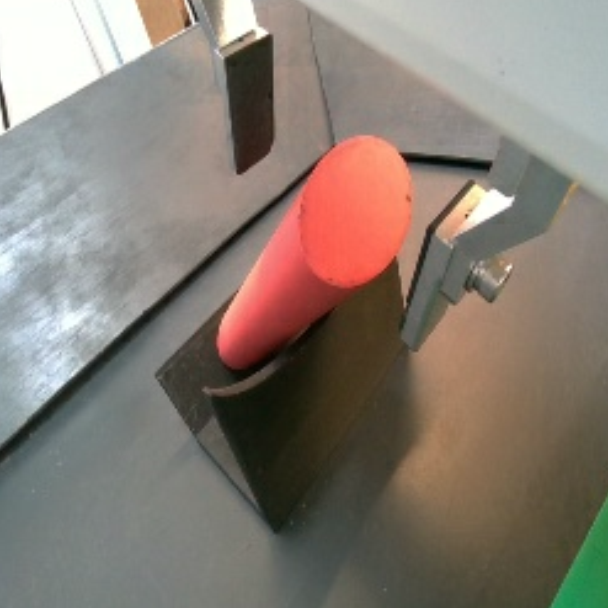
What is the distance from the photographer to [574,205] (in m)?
0.275

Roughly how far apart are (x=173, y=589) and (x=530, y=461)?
17.7 cm

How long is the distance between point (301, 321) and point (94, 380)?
253 mm

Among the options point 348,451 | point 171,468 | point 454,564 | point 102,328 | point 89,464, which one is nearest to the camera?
point 454,564

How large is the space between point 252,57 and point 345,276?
71 millimetres

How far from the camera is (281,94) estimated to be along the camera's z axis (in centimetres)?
48.3

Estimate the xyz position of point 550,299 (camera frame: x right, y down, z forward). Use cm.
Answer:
(14.7, -0.2, 22.9)

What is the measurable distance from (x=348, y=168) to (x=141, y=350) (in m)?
0.266

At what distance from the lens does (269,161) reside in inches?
17.64

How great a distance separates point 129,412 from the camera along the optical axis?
289 millimetres

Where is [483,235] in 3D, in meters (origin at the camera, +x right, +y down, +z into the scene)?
(0.047, -0.014, 0.102)

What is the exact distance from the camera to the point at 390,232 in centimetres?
13.6

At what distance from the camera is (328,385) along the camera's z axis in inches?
7.77

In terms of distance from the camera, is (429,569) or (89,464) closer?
(429,569)

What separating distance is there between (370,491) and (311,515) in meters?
0.031

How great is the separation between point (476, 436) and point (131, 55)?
20.65 inches

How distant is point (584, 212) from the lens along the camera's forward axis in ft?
0.876

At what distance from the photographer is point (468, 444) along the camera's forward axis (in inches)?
7.43

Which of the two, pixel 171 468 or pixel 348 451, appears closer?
pixel 348 451

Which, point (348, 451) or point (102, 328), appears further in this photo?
point (102, 328)

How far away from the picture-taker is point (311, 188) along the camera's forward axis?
127 millimetres

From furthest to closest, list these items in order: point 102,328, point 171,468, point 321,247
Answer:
point 102,328, point 171,468, point 321,247

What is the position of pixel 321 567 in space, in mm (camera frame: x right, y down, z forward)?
(8, 90, 174)
